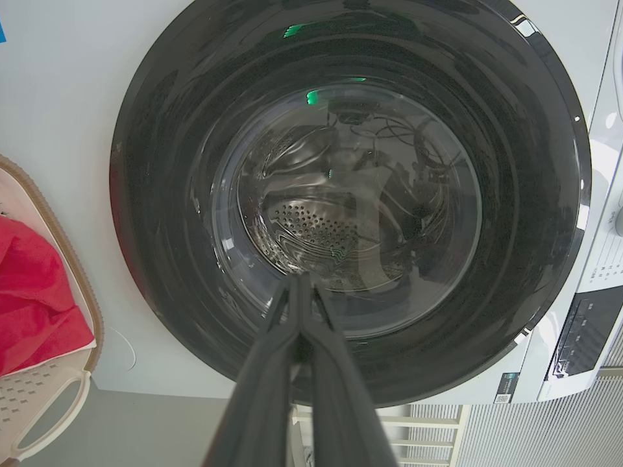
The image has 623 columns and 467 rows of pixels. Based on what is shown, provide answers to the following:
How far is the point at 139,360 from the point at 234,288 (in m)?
0.223

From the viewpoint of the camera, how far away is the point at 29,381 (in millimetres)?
339

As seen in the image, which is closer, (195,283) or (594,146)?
(594,146)

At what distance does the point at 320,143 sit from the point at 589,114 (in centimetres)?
22.7

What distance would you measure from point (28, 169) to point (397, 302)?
0.444 m

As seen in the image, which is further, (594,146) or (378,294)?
(378,294)

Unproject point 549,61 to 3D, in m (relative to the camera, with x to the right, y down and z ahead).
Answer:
(0.178, -0.129, 0.230)

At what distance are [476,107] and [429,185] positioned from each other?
0.283ft

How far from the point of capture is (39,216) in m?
0.315

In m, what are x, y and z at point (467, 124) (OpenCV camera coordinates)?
(0.134, -0.094, 0.272)

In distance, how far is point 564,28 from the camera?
0.223 m

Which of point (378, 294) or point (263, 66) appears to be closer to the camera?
point (263, 66)

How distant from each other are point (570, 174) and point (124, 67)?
1.306ft

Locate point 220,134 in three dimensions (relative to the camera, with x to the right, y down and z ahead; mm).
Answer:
(-85, -91, 291)

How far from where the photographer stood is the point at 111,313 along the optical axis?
0.427 m

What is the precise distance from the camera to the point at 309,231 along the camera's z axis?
379mm

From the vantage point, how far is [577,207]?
26.8 centimetres

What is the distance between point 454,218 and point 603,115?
14.4cm

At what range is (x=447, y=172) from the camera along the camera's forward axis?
1.017 feet

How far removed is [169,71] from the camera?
0.248 metres

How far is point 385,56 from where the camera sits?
24.7cm
